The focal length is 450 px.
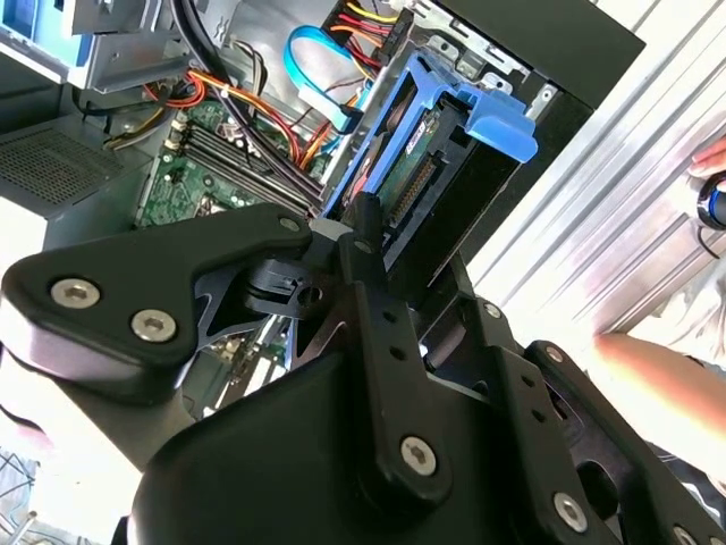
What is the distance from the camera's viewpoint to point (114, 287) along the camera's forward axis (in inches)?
2.81

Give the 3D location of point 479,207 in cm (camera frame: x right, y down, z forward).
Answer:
(3.5, -1.8, 13.2)

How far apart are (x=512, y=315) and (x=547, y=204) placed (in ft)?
0.43

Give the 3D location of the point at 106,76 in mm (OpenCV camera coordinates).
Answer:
(-159, -121, 277)

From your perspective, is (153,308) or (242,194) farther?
(242,194)

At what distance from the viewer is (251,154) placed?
413 mm

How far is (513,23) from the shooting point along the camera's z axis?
21.2 centimetres

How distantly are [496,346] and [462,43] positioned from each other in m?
0.18

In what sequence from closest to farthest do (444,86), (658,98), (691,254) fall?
(444,86) → (658,98) → (691,254)

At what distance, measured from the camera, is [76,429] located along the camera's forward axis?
2.58 inches

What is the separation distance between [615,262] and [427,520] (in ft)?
1.53

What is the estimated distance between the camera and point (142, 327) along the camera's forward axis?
68 millimetres

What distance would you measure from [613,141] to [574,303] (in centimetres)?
17.5

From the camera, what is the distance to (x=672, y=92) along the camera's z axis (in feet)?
1.23

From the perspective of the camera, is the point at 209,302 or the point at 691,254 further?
the point at 691,254

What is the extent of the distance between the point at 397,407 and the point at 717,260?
507 mm

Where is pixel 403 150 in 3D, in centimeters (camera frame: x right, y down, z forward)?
(1.4, -3.9, 14.8)

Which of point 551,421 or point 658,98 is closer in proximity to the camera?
point 551,421

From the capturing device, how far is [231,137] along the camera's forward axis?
40.2cm

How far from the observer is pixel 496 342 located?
109 mm

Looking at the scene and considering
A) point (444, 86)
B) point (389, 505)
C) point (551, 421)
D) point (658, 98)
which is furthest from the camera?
point (658, 98)

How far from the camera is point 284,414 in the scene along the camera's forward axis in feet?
0.23

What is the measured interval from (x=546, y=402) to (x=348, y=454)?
1.77 inches
